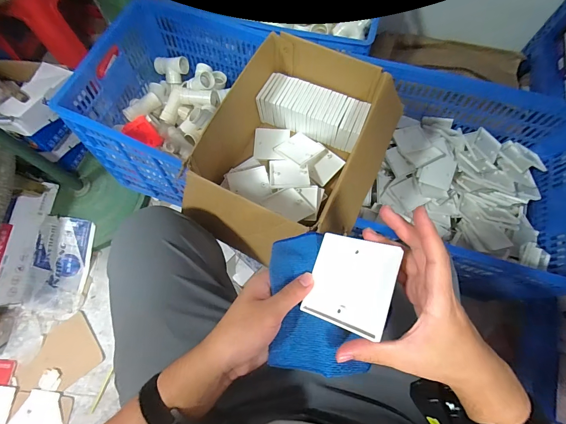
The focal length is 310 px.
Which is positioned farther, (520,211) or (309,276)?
(520,211)

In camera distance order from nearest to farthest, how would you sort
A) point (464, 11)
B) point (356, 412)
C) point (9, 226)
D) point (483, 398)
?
point (483, 398)
point (356, 412)
point (9, 226)
point (464, 11)

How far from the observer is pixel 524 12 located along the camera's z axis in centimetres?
108.0

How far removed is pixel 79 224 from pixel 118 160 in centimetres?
31.2

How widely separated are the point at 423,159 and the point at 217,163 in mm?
541

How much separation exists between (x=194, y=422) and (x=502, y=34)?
5.067ft

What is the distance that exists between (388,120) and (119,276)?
54.5 centimetres

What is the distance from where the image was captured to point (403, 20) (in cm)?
116.8

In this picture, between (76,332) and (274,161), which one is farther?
(76,332)

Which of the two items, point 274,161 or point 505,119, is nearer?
point 274,161

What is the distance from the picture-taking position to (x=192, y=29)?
928 millimetres

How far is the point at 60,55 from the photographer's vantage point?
0.952 meters

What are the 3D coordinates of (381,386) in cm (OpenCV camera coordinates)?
(12.4, 21.9, 38.6)

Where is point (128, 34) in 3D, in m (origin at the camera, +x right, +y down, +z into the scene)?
(-0.443, -0.511, 0.883)

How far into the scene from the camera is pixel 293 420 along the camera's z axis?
0.345 metres

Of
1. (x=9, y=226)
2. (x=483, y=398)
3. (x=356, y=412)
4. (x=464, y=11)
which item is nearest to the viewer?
(x=483, y=398)

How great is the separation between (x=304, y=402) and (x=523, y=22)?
4.677ft

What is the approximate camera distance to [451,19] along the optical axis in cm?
129.0

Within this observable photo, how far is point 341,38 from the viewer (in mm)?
883

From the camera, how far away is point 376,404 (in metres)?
0.379

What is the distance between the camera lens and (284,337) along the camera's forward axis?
0.315 m

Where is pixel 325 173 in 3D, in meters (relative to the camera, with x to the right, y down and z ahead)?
(0.096, -0.087, 0.693)

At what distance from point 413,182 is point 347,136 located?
297 mm
